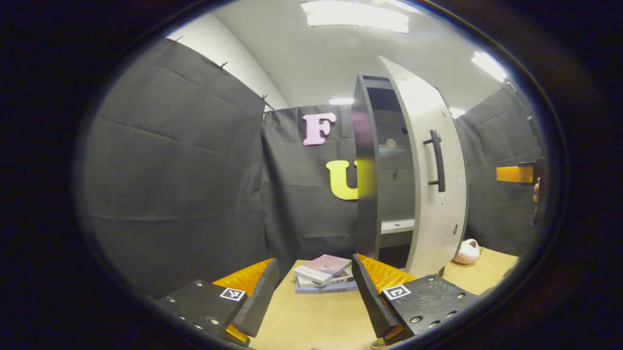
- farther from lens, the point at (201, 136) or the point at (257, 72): point at (257, 72)
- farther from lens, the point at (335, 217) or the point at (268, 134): point at (268, 134)
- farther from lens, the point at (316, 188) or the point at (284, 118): point at (284, 118)
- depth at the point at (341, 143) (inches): 47.1
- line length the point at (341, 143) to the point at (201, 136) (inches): 38.9
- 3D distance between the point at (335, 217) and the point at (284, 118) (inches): 41.1
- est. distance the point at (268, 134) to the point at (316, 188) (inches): 25.6
